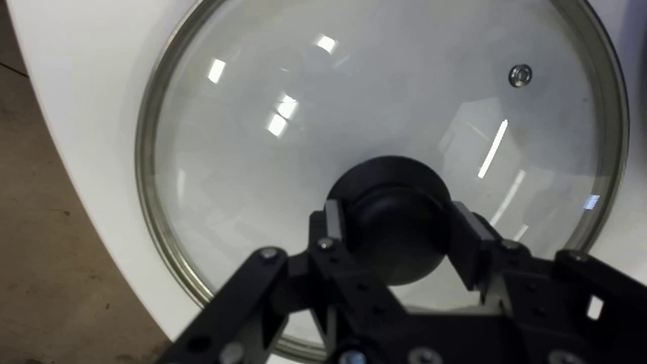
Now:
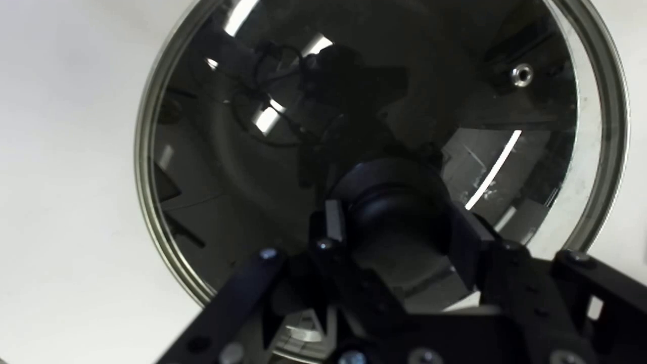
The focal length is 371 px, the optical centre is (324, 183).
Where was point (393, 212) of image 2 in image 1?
moved
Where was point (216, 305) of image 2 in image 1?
on the gripper
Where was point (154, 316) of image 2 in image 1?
hidden
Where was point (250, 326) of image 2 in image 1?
on the gripper
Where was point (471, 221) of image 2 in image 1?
on the gripper
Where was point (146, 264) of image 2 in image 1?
hidden
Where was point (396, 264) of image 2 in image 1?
moved
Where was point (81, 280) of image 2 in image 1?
hidden
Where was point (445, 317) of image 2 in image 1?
on the gripper
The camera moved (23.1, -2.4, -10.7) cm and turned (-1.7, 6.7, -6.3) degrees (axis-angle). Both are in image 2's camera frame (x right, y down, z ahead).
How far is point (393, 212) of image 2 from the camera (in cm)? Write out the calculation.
Match in image 1: it moved, so can't triangulate
Estimated depth ≈ 15.1 cm
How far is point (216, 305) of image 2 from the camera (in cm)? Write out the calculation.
Match in image 1: it moves with the camera, so can't triangulate
Estimated depth ≈ 9.5 cm
